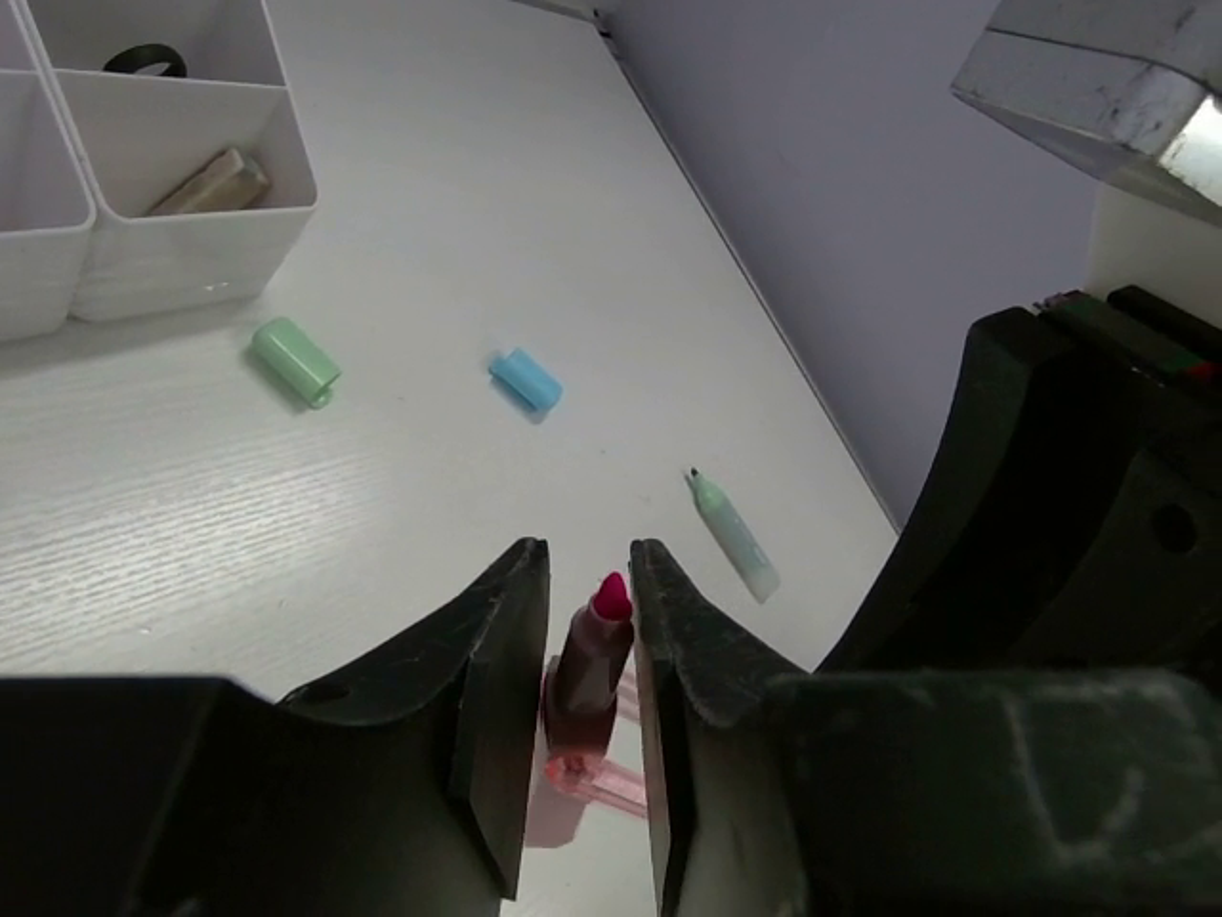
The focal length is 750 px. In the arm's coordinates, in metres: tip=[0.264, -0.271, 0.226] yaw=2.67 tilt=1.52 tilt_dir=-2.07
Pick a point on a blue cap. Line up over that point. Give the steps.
Blue cap: pixel (516, 371)
Where the gripper would land: (261, 768)
Offset right in the picture ≈ 0.080 m
Offset up in the picture ≈ 0.237 m
Picture right, in the arm's axes = (cos(yaw), sin(yaw)) = (cos(2.67), sin(2.67)) = (-0.891, 0.454)
Picture up, in the arm's axes = (-sin(yaw), cos(yaw)) = (-0.454, -0.891)
Move = offset right × picture right + offset up × picture up = 0.080 × (-0.891, 0.454) + 0.237 × (-0.454, -0.891) = (-0.179, -0.175) m
New position = tip + move = (0.264, -0.271) + (-0.179, -0.175) = (0.085, -0.446) m
Length of the move = √((-0.179)² + (-0.175)²) = 0.250 m
Lined up to begin with (within 0.02 m)? 0.250 ≥ 0.02, so no
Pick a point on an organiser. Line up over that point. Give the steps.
Organiser: pixel (146, 132)
Where the gripper would land: (261, 768)
Offset right in the picture ≈ -0.126 m
Offset up in the picture ≈ 0.211 m
Picture right, in the arm's axes = (cos(yaw), sin(yaw)) = (cos(2.67), sin(2.67)) = (-0.891, 0.454)
Picture up, in the arm's axes = (-sin(yaw), cos(yaw)) = (-0.454, -0.891)
Move = offset right × picture right + offset up × picture up = -0.126 × (-0.891, 0.454) + 0.211 × (-0.454, -0.891) = (0.016, -0.245) m
New position = tip + move = (0.264, -0.271) + (0.016, -0.245) = (0.280, -0.516) m
Length of the move = √(0.016² + (-0.245)²) = 0.246 m
Lined up to begin with (within 0.02 m)? 0.246 ≥ 0.02, so no
